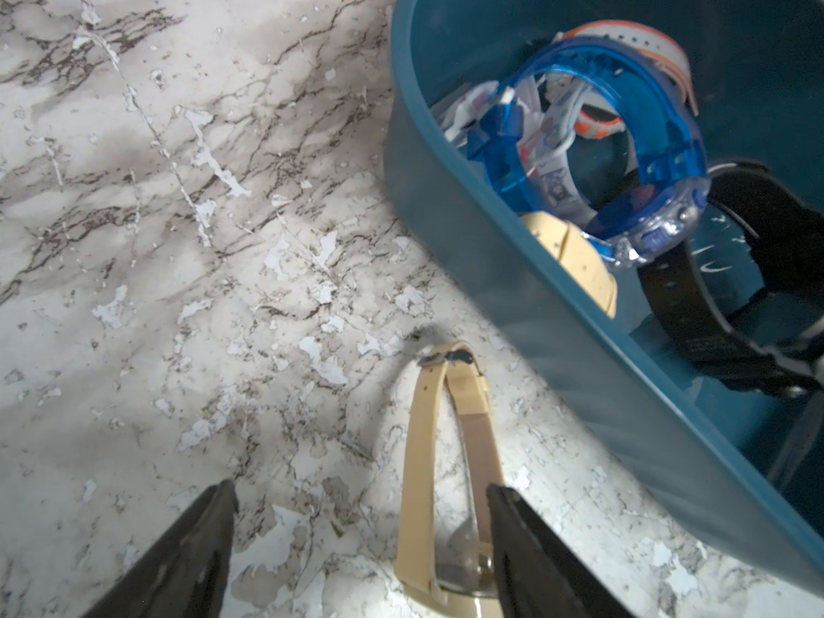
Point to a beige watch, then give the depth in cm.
<419, 471>, 12cm
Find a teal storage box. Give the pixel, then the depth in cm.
<540, 310>, 11cm
